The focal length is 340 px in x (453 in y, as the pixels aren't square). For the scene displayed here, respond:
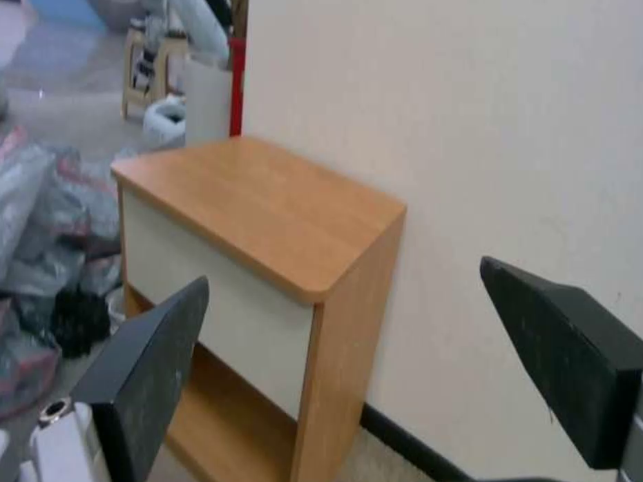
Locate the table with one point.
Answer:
(264,207)

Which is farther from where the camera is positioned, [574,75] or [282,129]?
[282,129]

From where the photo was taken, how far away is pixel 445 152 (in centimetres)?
56.5

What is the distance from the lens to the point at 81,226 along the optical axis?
0.827 m

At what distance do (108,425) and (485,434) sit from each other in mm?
724

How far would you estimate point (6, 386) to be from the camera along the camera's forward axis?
63.5 centimetres

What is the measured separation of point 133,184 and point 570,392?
52.6cm

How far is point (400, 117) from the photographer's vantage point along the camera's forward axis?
0.588m

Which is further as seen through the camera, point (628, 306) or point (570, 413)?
point (628, 306)

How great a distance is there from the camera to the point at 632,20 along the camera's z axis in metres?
0.422

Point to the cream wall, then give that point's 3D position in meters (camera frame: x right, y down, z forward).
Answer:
[472, 132], at (0.240, -0.130, 0.538)

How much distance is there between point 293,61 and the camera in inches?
26.21

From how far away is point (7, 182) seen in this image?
683 millimetres

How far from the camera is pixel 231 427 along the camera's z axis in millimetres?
689

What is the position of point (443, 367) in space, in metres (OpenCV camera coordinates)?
(0.239, 0.185, 0.657)

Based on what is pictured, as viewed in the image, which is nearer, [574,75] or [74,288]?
[574,75]

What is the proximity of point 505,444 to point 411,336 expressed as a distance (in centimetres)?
22.4

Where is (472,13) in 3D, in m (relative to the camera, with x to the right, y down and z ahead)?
(0.224, -0.255, 0.503)

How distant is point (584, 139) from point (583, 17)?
119mm
